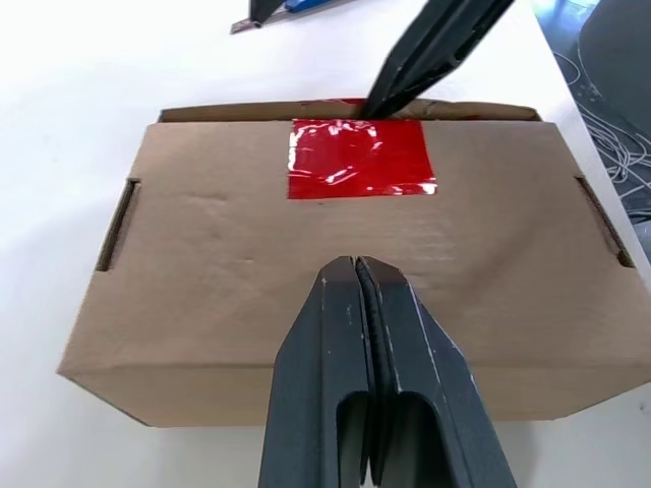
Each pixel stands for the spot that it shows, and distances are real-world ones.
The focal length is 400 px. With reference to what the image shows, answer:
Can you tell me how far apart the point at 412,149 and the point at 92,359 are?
0.345 feet

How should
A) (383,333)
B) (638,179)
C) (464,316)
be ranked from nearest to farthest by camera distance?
(383,333)
(464,316)
(638,179)

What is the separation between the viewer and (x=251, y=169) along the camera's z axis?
0.122 metres

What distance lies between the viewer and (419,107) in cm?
12.8

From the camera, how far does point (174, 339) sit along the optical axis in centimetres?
9.3

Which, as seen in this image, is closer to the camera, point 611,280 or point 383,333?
point 383,333

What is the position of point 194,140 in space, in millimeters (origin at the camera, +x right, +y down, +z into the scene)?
(-41, -33, 126)

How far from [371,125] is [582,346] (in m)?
0.087

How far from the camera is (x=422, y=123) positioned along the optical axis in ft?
0.436

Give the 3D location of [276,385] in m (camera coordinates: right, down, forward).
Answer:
(-0.008, 0.022, 0.063)

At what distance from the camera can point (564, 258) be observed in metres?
0.107

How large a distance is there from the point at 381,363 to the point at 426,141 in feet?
0.291

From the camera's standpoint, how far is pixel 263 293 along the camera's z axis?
10.1 centimetres

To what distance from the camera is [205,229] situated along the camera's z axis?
110 mm

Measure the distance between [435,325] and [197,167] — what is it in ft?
0.283

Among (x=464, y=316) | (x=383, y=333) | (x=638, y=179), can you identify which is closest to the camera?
(x=383, y=333)

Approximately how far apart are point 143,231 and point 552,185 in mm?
120

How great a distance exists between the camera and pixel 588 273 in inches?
4.10

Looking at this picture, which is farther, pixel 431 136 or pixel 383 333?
pixel 431 136

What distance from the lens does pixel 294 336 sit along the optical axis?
0.225 ft

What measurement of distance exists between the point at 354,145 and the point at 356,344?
0.265 ft

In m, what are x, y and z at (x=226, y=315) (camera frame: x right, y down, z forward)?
(-0.024, 0.017, 0.098)

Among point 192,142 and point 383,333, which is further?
point 192,142
